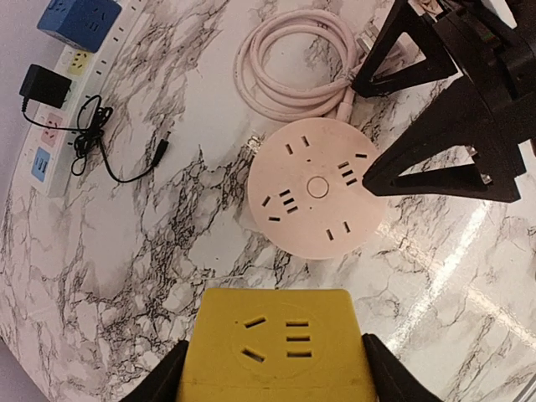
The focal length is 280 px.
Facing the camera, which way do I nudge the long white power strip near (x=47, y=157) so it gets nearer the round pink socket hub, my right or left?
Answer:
Left
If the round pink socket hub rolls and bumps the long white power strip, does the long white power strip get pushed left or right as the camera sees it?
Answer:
Left
